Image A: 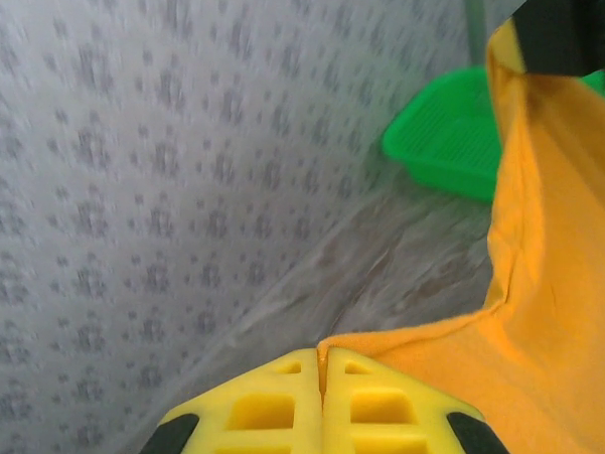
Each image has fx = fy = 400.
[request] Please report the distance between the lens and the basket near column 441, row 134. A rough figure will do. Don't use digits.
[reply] seventy-eight centimetres
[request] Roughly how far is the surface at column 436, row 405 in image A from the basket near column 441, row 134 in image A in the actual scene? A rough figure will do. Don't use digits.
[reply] seventy-eight centimetres
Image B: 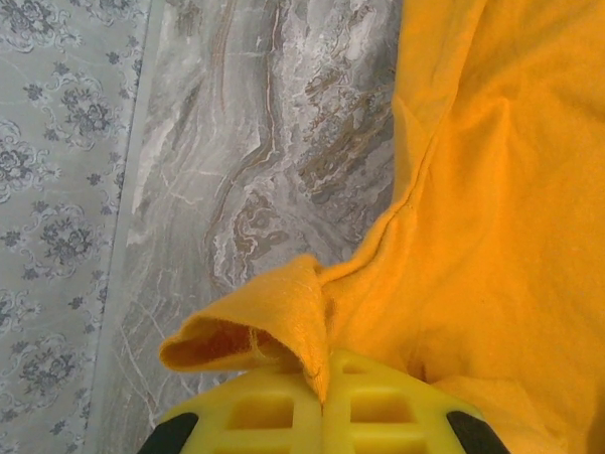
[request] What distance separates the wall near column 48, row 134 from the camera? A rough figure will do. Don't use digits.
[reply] thirty-three centimetres
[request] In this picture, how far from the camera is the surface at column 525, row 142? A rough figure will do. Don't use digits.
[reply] twenty-four centimetres
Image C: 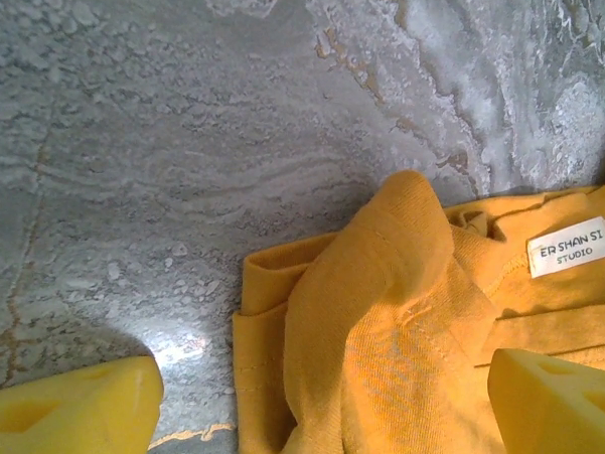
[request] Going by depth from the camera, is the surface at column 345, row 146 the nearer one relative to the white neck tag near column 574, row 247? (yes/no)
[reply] yes
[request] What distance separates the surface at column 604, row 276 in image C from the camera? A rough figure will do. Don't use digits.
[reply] seventeen centimetres
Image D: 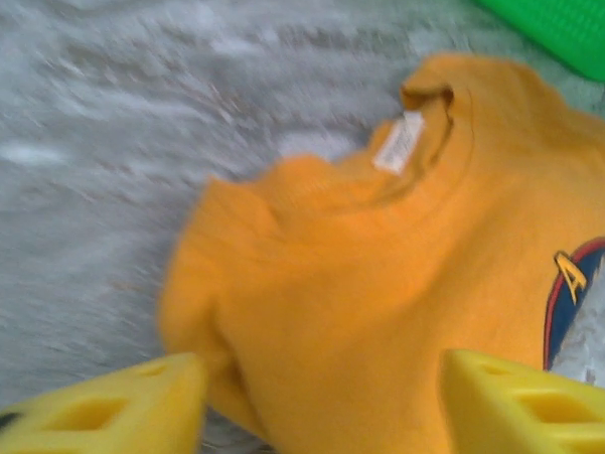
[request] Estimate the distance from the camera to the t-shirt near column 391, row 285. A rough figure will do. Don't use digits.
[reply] eighteen centimetres
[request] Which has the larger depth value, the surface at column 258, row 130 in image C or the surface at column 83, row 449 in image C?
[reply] the surface at column 258, row 130 in image C
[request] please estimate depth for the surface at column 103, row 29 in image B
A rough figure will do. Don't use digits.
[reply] thirty-six centimetres
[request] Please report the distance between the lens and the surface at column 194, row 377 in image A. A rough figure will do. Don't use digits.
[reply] sixty-four centimetres
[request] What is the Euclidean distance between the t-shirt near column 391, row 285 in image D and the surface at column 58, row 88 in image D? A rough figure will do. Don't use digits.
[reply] twenty-three centimetres
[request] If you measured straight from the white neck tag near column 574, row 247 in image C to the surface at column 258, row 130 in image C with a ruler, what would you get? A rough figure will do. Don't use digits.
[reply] fifteen centimetres
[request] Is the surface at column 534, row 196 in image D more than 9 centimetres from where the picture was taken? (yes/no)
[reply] yes
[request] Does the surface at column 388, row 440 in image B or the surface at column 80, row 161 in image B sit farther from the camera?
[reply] the surface at column 80, row 161 in image B
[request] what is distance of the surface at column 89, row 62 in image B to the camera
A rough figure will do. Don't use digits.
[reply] thirty-five centimetres
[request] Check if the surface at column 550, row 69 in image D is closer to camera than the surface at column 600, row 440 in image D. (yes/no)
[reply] no
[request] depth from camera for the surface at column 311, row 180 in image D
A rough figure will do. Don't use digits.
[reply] nineteen centimetres
